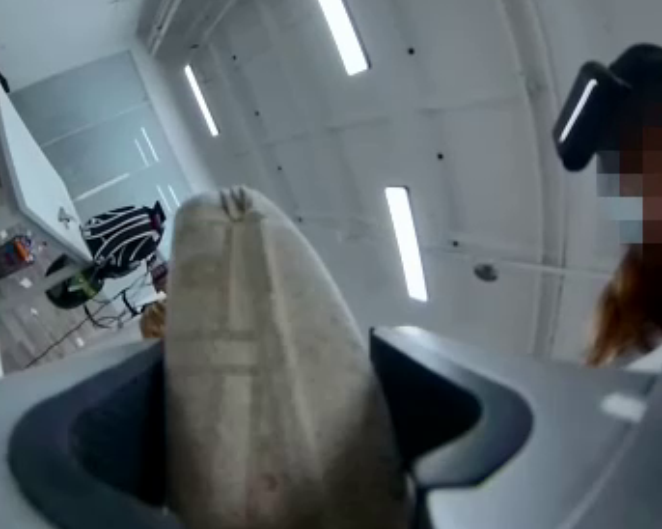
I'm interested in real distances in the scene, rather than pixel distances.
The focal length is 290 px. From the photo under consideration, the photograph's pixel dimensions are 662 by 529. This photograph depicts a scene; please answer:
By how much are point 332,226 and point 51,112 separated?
4.731m

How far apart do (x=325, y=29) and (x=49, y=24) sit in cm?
333.0

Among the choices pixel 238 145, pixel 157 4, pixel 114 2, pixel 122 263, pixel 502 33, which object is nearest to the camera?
pixel 122 263

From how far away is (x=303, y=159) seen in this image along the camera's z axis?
4018 millimetres

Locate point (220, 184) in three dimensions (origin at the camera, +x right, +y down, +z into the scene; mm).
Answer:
(-1962, -1409, 4821)

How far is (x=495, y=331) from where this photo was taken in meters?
3.380

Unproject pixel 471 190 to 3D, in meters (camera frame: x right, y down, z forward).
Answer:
(1.329, -0.636, 2.617)

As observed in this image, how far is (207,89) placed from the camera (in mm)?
4125

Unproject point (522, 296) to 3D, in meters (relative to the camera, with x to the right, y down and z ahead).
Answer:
(1.932, 0.387, 2.873)

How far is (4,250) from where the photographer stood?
105.1 cm

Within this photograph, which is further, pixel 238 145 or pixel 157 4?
pixel 238 145

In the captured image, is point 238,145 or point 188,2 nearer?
point 188,2

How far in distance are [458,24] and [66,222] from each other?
2.797 m

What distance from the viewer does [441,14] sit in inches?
68.25

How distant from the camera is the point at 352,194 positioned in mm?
3793

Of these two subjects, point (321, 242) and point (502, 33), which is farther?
point (321, 242)

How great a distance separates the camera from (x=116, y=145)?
342.6cm

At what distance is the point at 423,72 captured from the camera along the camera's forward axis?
2.172 meters

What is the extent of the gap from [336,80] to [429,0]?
1330 millimetres

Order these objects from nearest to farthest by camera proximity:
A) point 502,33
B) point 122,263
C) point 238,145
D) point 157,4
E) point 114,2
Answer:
point 122,263 → point 502,33 → point 114,2 → point 157,4 → point 238,145

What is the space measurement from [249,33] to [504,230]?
3.938m

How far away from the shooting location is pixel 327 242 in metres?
4.859

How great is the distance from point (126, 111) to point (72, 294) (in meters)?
3.909
